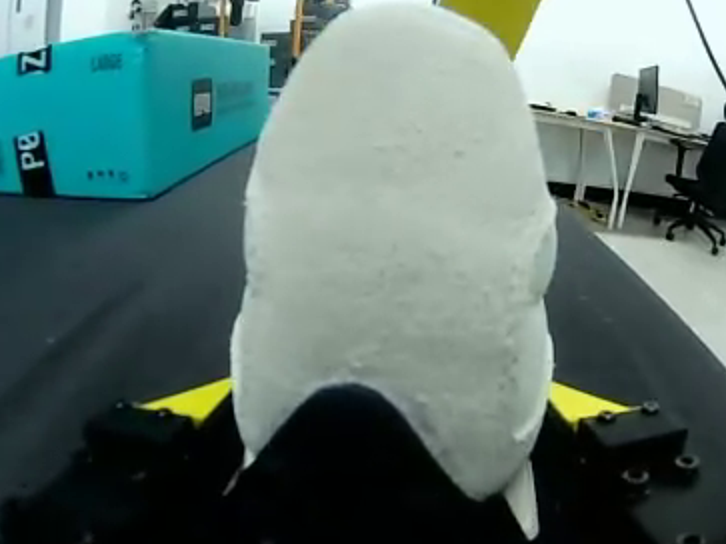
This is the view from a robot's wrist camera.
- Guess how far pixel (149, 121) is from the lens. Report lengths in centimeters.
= 32.6
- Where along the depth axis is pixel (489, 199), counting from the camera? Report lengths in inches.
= 2.5
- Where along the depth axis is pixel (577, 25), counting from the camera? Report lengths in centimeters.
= 247.2
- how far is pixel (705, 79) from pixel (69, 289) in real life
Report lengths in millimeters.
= 4241
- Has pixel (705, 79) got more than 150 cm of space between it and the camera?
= yes
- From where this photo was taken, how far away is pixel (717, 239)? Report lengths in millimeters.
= 2440
